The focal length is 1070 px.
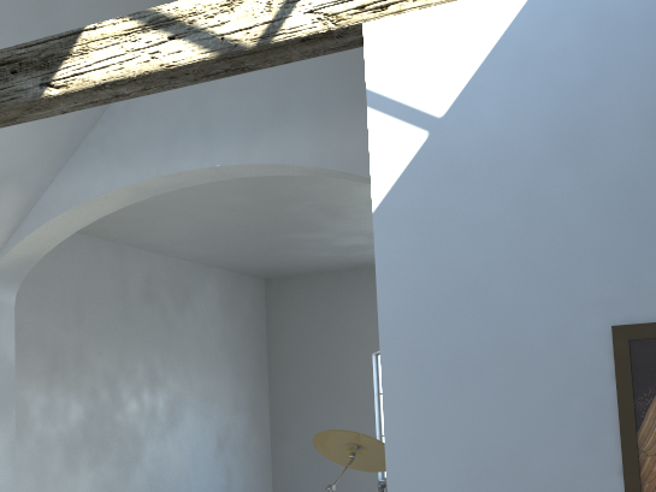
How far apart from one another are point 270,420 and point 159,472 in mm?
2026

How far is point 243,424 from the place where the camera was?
9976mm

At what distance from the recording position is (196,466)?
30.0 feet

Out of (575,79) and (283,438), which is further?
(283,438)

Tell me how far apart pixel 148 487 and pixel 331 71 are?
4743 mm

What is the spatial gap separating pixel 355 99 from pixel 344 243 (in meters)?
4.25

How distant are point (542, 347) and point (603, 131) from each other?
0.61 m

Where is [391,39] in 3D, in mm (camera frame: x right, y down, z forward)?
(192, -629, 3318)

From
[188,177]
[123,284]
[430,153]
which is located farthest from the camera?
[123,284]

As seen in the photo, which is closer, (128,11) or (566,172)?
(566,172)

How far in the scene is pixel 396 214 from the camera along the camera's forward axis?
323cm

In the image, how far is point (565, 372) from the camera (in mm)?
2950

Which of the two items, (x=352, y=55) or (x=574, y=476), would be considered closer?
(x=574, y=476)

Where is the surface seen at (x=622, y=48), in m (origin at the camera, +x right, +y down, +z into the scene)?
(0.80, -0.54, 3.02)

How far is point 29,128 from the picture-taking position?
505 cm

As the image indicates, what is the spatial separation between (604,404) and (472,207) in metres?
0.67

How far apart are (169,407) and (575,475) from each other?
249 inches

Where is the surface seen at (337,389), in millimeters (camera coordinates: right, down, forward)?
(91, 1375, 10213)

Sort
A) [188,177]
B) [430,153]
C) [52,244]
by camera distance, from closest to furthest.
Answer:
[430,153] < [188,177] < [52,244]

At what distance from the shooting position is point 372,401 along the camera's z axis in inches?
395

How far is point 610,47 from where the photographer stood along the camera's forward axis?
3034mm

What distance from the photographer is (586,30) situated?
3.07 meters

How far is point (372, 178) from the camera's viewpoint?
3.28 meters
